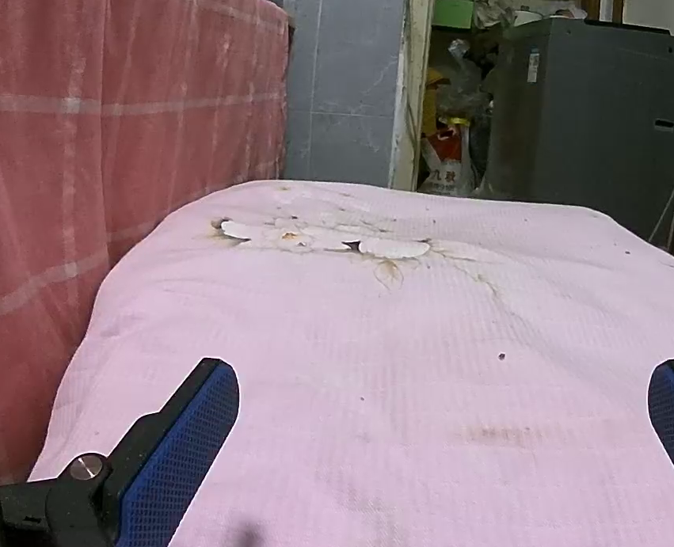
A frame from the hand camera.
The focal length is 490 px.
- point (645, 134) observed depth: 1137 millimetres
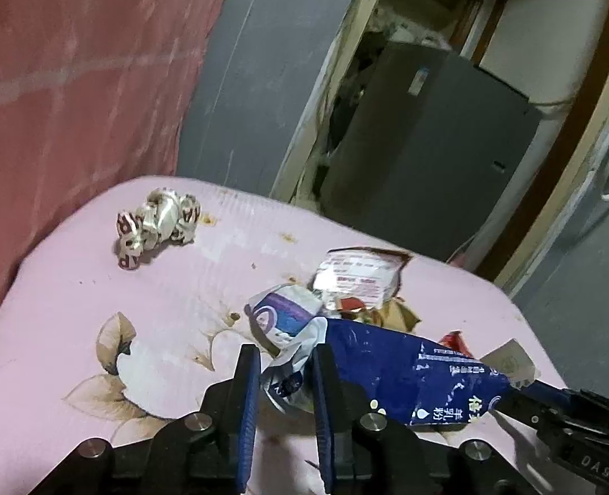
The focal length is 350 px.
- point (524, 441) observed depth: 180 millimetres
